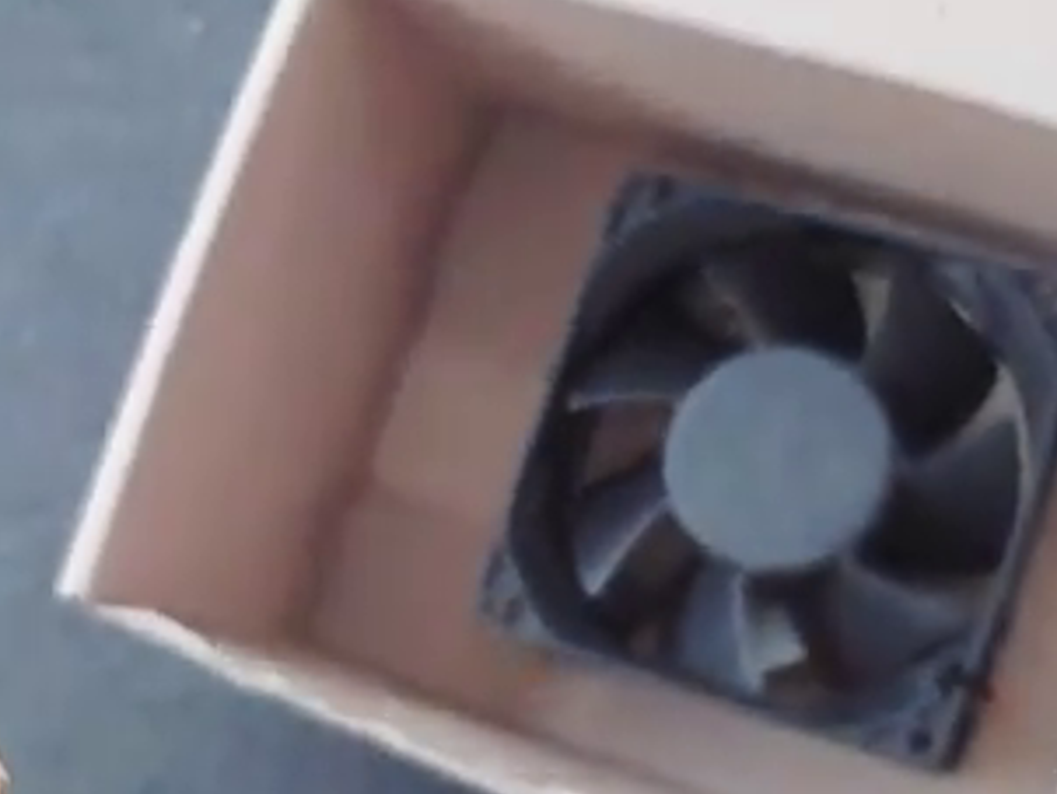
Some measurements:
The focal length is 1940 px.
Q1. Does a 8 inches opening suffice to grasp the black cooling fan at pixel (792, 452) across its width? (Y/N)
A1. Y

